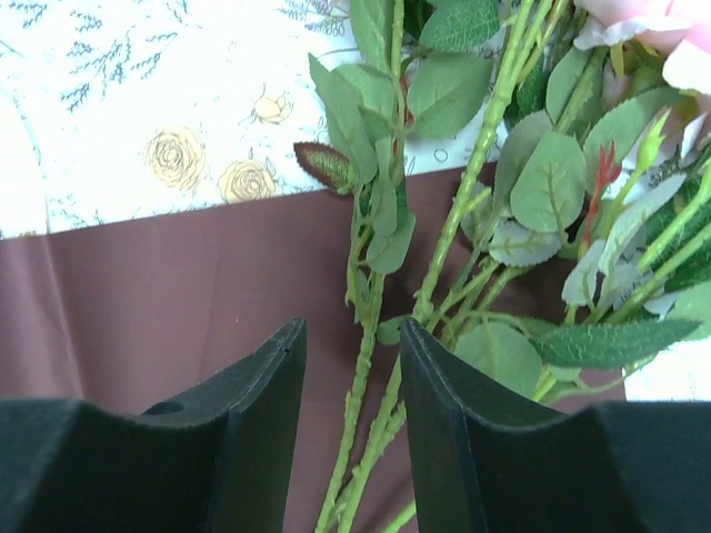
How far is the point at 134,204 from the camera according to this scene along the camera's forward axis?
0.22m

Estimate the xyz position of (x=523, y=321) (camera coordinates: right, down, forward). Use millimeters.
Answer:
(61, 18, 159)

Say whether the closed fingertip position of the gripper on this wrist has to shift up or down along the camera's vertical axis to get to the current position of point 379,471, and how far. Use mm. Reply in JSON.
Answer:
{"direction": "down", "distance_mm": 77}

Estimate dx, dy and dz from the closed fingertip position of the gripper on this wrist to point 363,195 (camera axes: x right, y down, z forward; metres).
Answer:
(0.005, -0.051, 0.038)

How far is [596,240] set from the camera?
6.15 inches

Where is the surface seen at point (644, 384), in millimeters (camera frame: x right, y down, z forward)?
(132, 52, 197)

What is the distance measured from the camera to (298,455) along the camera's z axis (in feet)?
0.70

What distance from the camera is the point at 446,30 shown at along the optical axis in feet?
0.51

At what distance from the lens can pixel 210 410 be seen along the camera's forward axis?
0.07 meters

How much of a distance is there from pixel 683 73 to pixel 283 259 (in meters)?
0.17

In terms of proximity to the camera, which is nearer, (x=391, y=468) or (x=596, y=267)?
(x=596, y=267)

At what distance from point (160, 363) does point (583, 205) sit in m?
0.20

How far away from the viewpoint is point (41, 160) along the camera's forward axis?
22.1 centimetres

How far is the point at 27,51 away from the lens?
0.723 ft

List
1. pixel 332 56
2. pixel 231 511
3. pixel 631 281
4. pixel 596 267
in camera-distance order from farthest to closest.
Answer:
pixel 332 56
pixel 631 281
pixel 596 267
pixel 231 511

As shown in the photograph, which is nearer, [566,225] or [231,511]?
[231,511]

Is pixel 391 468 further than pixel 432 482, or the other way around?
pixel 391 468

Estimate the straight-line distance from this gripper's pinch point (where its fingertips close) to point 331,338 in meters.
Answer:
0.06

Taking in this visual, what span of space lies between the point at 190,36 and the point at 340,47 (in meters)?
0.07

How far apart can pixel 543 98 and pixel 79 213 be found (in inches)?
8.96

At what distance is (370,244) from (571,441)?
146 mm

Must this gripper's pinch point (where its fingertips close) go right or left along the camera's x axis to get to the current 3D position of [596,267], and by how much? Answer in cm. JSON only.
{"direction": "right", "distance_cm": 8.1}

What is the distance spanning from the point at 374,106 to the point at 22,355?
8.41 inches

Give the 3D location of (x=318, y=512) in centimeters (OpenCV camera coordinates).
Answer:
(-1.8, 11.8, 21.3)

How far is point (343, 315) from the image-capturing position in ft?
0.68

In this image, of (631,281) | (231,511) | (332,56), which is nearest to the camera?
(231,511)

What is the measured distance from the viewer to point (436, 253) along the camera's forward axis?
0.17m
